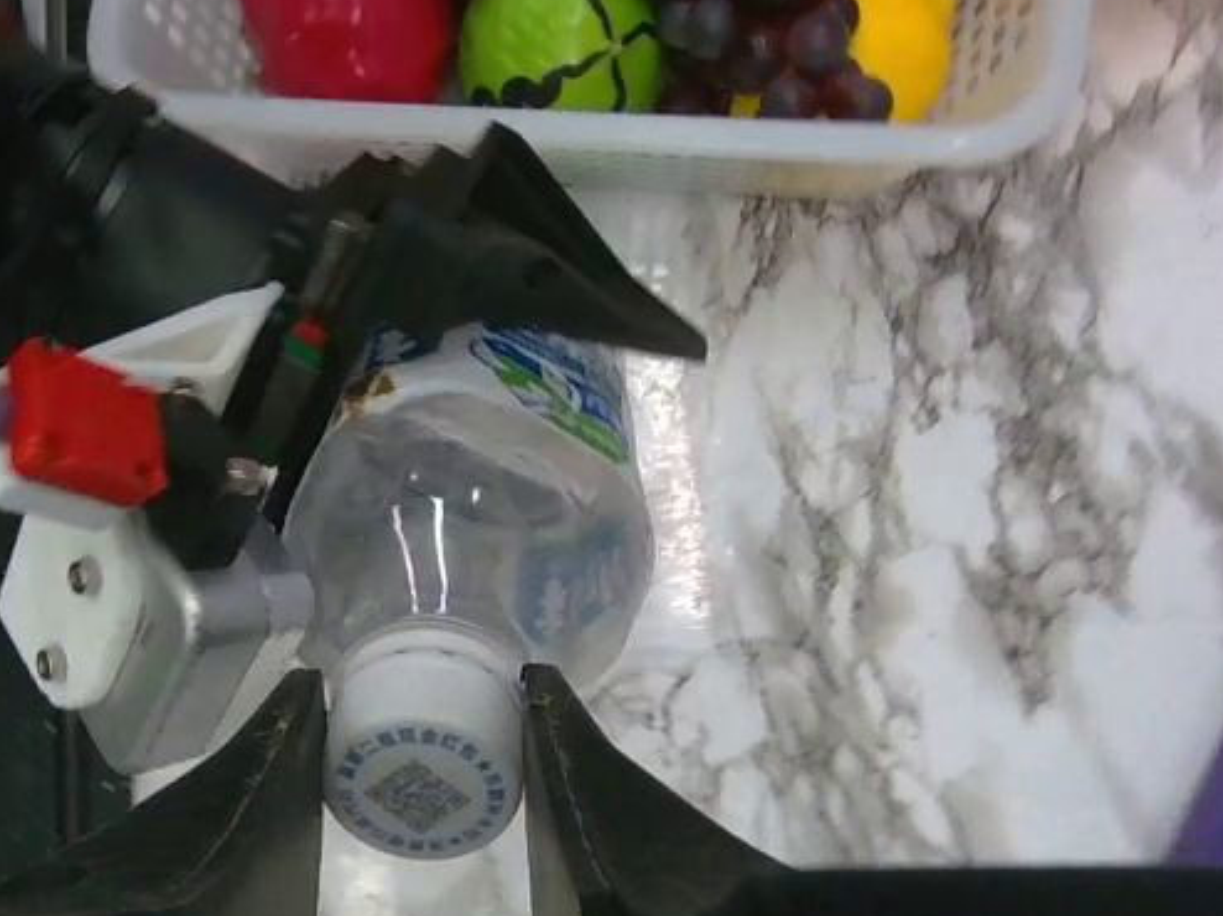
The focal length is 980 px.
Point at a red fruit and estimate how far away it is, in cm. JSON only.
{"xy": [340, 28], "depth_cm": 36.5}
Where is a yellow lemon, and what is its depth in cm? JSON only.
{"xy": [899, 45], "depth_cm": 34.3}
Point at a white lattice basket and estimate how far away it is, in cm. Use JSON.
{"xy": [162, 23], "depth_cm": 39.1}
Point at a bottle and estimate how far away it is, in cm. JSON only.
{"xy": [466, 531], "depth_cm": 16.0}
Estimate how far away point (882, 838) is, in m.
0.379
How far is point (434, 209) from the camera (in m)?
0.176
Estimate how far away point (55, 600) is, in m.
0.153
